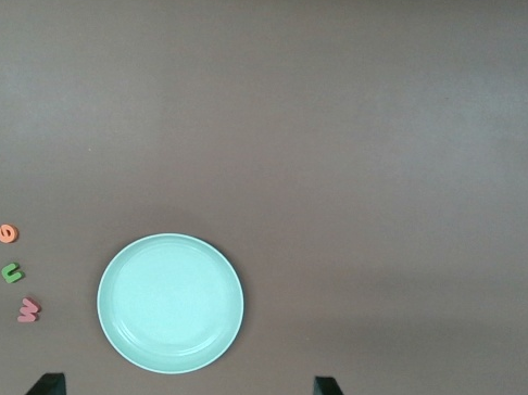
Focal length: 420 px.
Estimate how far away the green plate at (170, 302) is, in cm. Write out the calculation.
Real size ≈ 20.1 cm
Edge pixels: (97, 303), (244, 303)
Size in the image = 244 - 97 = 147 px
Distance from the camera = focal length · real size / size in the image = 420 · 20.1 / 147 = 57.4 cm
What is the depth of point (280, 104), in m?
0.551
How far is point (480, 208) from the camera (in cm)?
56.6
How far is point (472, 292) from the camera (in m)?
0.584
